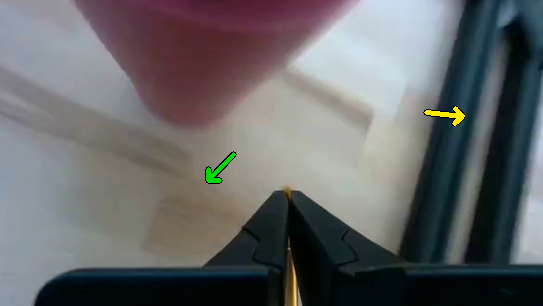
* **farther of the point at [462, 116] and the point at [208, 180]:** point at [462, 116]
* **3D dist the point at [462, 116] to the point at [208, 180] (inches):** 7
